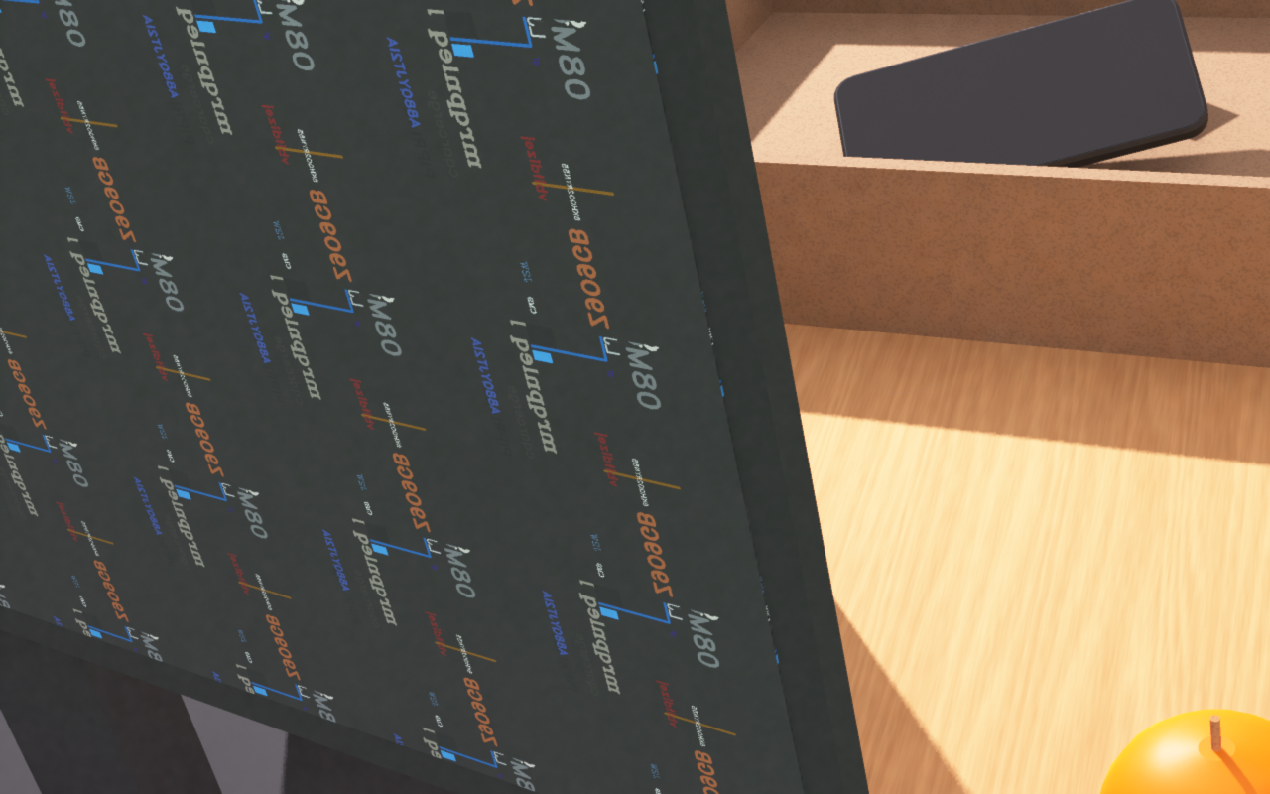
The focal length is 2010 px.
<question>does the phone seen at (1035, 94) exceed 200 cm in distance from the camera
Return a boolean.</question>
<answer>False</answer>
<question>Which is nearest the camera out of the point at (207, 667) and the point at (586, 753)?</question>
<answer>point at (586, 753)</answer>
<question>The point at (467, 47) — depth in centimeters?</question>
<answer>32.4</answer>
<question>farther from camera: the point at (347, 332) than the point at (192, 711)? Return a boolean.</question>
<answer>False</answer>
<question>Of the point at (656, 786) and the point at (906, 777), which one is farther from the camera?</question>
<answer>point at (906, 777)</answer>
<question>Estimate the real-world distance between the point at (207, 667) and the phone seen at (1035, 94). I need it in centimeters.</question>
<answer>51.0</answer>
